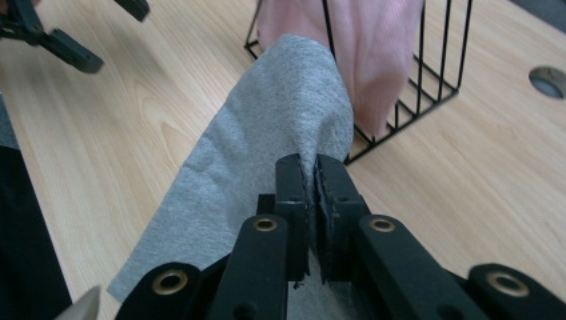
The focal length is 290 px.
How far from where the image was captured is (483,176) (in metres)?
0.273

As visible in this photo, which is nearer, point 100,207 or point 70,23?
point 100,207

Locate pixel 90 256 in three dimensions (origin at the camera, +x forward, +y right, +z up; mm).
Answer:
(237, -158, -80)

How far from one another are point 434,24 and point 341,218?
395mm

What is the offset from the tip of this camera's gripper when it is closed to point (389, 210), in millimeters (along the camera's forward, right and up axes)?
(145, 86, -38)

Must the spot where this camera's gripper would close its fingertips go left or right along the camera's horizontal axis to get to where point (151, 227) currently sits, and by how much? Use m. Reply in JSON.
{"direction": "left", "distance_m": 0.116}

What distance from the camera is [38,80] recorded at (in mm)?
324

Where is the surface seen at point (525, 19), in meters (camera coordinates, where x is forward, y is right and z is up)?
(0.375, 0.316, 0.183)

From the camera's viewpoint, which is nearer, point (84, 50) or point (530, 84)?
point (84, 50)

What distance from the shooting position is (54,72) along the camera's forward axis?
0.330 meters

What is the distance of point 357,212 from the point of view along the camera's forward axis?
0.245 ft

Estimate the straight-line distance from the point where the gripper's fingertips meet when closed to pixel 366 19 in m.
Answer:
0.122

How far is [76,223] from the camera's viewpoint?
25.0 centimetres

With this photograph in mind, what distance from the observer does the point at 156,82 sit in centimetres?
32.4

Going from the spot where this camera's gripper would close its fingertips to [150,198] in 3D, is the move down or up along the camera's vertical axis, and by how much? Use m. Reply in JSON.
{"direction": "down", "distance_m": 0.028}

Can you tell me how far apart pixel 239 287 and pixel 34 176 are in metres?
0.315

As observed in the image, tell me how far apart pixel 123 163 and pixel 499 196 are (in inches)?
13.90

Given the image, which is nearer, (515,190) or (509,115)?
(515,190)

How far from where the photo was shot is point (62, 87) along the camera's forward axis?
32.0 cm

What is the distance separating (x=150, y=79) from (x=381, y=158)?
26.4 centimetres

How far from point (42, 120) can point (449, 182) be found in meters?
0.411

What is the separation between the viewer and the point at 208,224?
0.763 ft

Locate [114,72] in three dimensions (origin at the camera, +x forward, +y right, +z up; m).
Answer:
(0.330, -0.193, 0.100)

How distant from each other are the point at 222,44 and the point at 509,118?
12.99 inches

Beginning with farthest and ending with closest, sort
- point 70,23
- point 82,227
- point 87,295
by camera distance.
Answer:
point 70,23 → point 82,227 → point 87,295

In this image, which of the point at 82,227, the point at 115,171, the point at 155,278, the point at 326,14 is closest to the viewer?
the point at 155,278

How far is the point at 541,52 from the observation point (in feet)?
1.140
